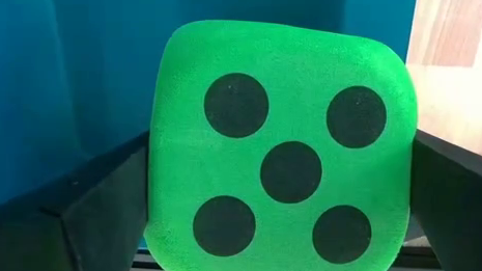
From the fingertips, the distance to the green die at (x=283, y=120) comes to 0.9 in.
